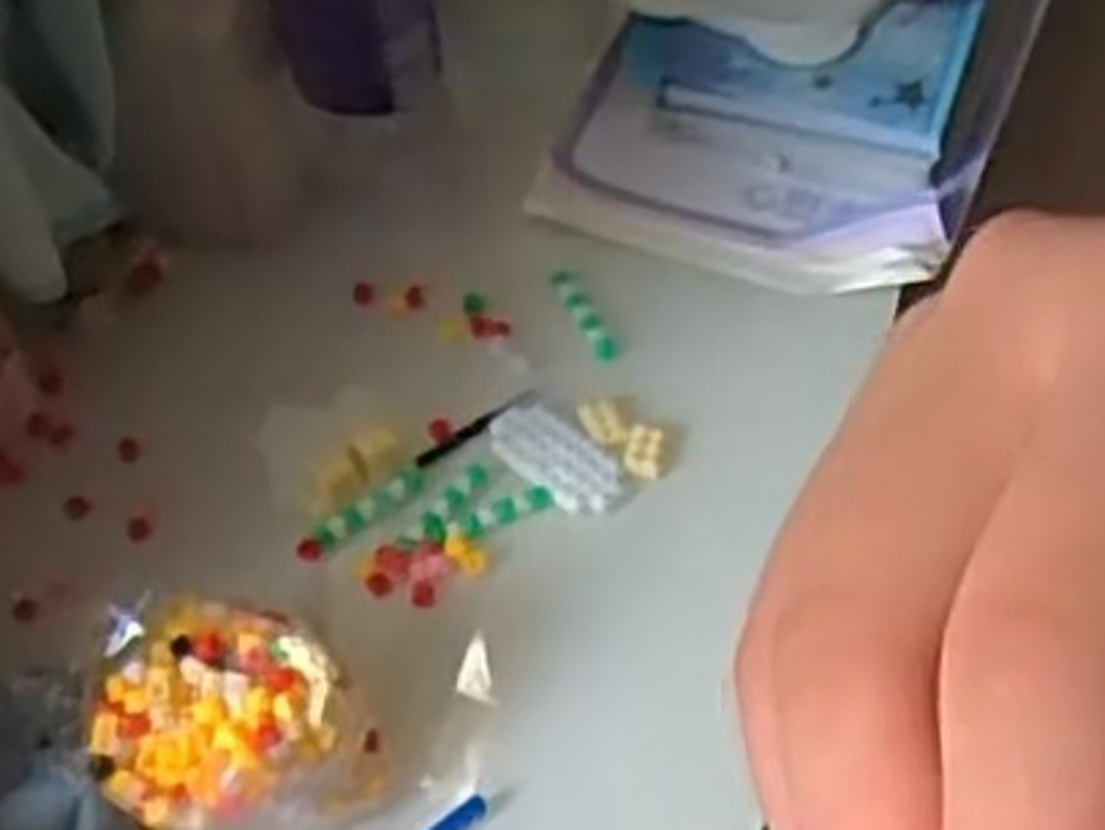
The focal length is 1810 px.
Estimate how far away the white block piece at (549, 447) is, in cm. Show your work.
Edge pixels: (502, 410), (613, 508)
Actual span ≈ 5.8 cm
Span in pixels = sqrt((613 - 502)^2 + (508 - 410)^2) = 148 px
Distance = focal length * actual span / span in pixels = 1810 * 5.8 / 148 = 70.9 cm
